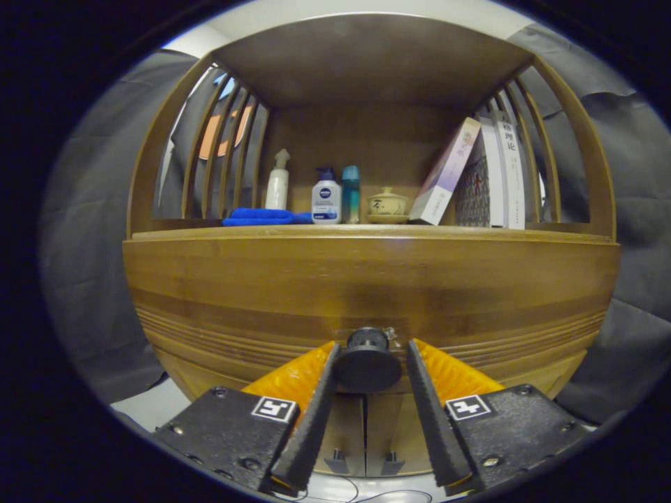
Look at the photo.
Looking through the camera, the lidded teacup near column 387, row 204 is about 39.2 cm away.
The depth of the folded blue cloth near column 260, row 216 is 36.5 cm.
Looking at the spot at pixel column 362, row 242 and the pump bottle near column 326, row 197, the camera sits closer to the spot at pixel column 362, row 242.
